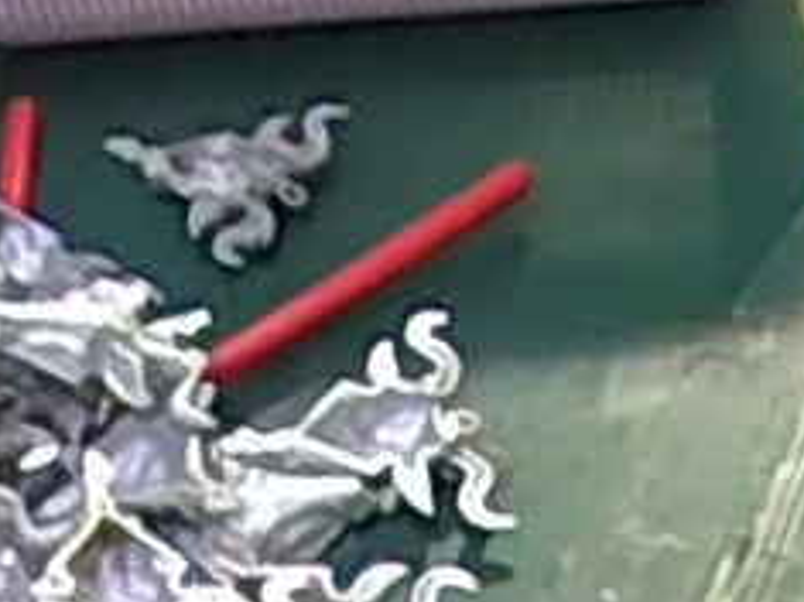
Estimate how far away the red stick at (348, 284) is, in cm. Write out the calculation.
Opposite edges: (204, 376), (534, 167)
Actual span ≈ 9.1 cm
Apparent span = √((534 - 204)² + (376 - 167)²) = 391 px
Focal length ≈ 2340 px
Distance from the camera = focal length · actual span / apparent span = 2340 · 9.1 / 391 = 54.5 cm
